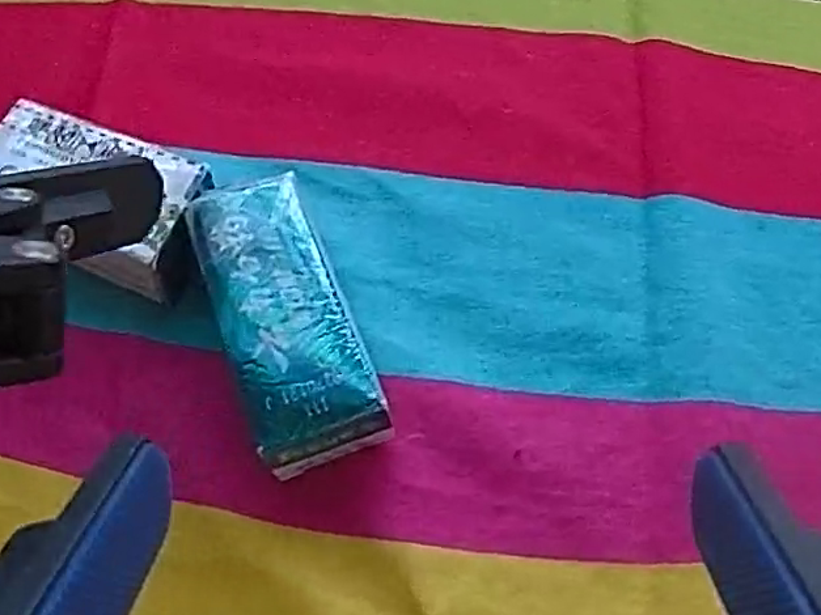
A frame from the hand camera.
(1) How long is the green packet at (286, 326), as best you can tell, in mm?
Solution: Somewhere around 71 millimeters.
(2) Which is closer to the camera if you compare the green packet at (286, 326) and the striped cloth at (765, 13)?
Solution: The green packet, by the look of it.
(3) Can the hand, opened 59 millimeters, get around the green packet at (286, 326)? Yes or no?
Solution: yes
